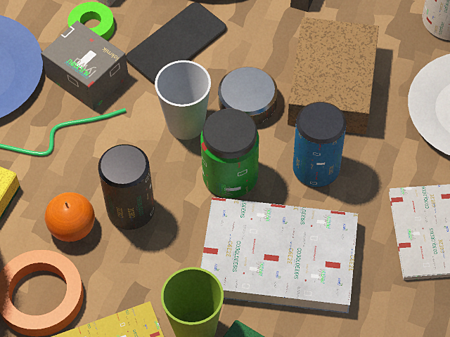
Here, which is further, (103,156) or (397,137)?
(397,137)

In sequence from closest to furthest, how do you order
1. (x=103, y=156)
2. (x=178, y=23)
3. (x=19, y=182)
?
(x=103, y=156)
(x=19, y=182)
(x=178, y=23)

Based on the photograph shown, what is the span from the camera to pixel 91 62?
1660 millimetres

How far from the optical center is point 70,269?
1535 mm

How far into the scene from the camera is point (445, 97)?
5.545 feet

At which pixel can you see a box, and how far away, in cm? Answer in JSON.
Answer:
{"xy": [335, 69], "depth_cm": 165.6}

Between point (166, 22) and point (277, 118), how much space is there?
241mm

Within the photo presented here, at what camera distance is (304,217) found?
156.7 cm

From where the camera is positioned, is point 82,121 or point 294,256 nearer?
point 294,256

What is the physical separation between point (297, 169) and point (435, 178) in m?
0.195

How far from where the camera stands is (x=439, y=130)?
65.24 inches

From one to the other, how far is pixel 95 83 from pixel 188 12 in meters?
0.211

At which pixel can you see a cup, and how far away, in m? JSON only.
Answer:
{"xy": [193, 302], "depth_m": 1.507}

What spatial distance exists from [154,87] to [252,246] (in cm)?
31.0

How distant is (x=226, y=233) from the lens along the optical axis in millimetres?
1556

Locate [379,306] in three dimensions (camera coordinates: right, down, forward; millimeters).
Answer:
(202, 181, 1529)

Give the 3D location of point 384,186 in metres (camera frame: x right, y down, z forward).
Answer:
(0.221, 0.025, 1.621)

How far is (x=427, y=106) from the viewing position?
66.02 inches

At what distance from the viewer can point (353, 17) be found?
1.772m
